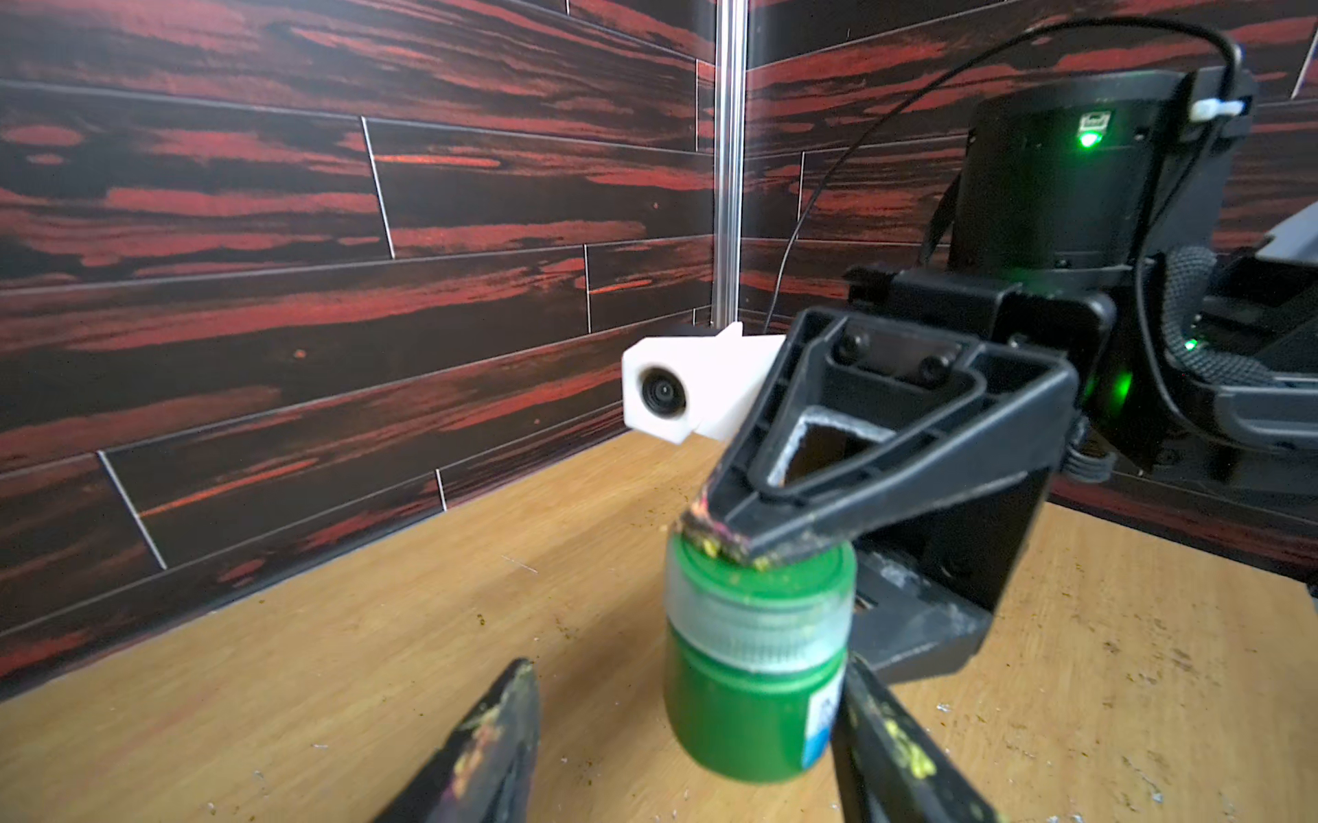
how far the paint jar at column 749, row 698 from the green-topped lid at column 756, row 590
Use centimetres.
I'd say 1.8 centimetres.
